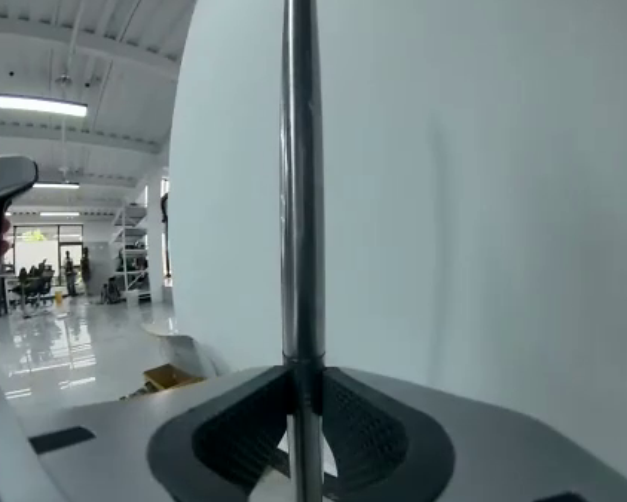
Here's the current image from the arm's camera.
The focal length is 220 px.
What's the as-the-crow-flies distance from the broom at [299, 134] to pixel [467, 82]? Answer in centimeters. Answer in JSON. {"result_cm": 31.6}
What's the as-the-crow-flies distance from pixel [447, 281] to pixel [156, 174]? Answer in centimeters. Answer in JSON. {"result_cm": 551.5}
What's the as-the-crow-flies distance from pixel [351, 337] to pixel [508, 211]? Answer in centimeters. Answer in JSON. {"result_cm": 29.1}
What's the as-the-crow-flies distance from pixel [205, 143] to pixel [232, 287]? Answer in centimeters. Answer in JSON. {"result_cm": 45.9}
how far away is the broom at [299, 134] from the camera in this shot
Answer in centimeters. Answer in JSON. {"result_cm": 10.1}
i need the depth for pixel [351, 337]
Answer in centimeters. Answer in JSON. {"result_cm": 35.5}
